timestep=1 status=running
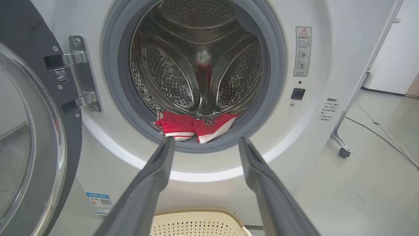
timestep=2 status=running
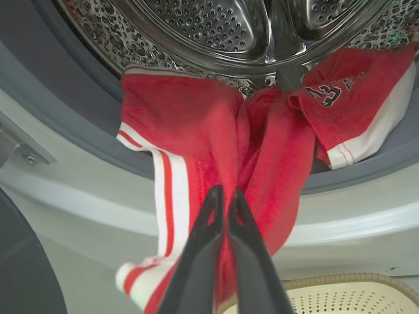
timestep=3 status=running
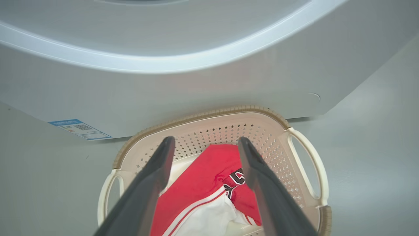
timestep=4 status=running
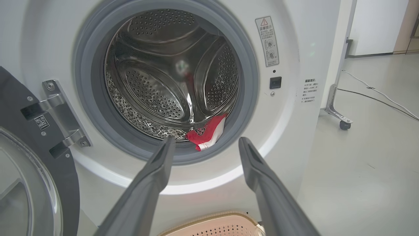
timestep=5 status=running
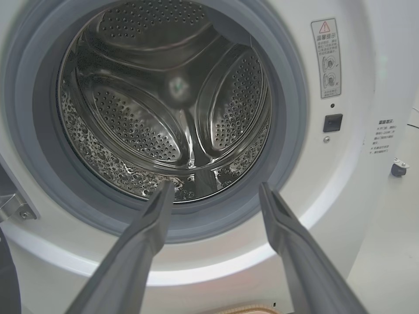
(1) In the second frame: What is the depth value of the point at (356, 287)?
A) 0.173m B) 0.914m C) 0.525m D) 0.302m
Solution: D
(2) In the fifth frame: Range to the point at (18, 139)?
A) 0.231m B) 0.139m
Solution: A
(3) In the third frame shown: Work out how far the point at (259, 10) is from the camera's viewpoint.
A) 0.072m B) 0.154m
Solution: B
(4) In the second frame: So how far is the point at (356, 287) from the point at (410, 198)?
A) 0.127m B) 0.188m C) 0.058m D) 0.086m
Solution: B
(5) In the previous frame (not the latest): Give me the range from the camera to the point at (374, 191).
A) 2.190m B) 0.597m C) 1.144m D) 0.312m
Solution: B
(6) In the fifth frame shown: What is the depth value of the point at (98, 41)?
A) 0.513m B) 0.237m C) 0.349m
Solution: A
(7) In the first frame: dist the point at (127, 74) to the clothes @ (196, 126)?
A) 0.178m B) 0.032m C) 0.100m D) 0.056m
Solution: A
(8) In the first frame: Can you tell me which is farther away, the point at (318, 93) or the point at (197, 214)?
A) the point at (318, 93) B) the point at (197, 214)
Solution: B
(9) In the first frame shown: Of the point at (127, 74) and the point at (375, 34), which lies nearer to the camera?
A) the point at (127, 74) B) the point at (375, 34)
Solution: B
